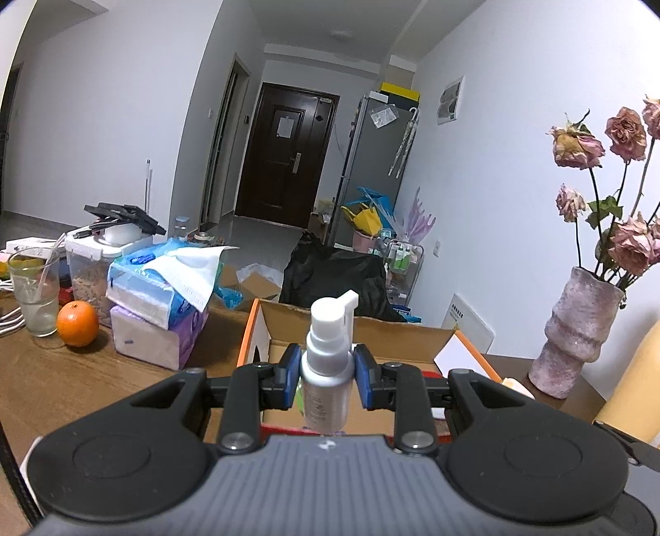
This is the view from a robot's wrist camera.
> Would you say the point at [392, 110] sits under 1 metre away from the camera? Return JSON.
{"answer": false}
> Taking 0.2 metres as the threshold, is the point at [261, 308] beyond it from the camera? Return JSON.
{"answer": true}
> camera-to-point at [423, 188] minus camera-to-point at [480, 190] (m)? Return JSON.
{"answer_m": 0.84}
